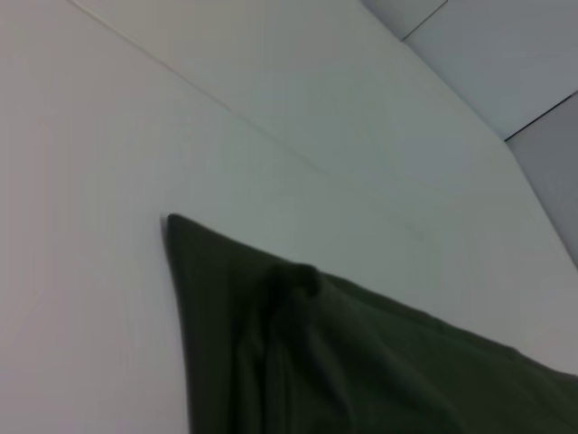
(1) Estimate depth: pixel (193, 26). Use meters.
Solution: 0.427
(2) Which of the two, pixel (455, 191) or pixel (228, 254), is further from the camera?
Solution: pixel (455, 191)
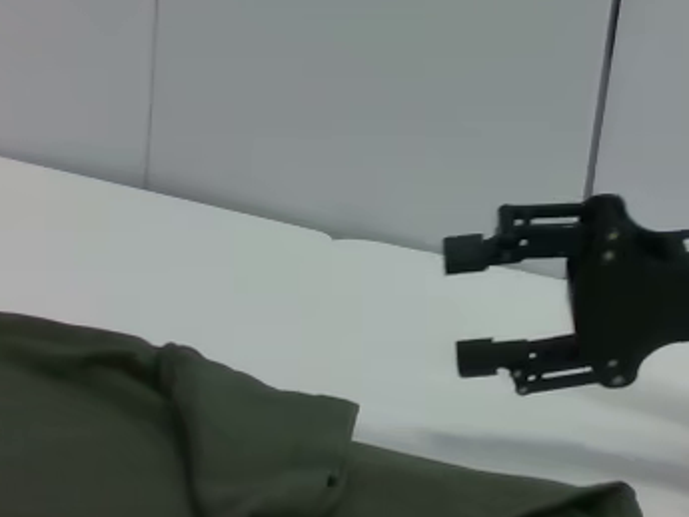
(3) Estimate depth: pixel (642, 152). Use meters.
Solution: 0.840
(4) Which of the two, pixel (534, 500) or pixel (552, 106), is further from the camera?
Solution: pixel (552, 106)
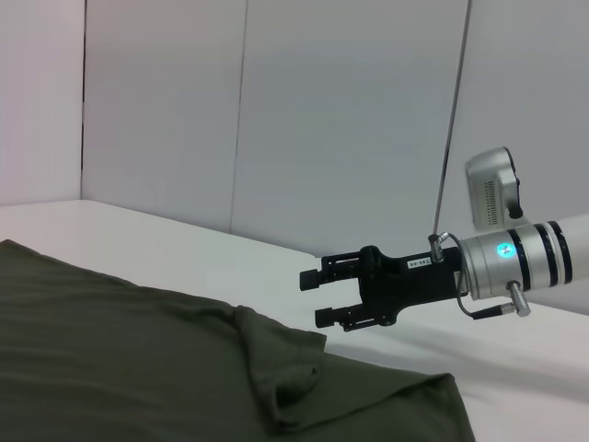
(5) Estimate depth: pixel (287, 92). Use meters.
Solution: 0.941
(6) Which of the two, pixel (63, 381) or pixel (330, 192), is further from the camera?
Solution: pixel (330, 192)
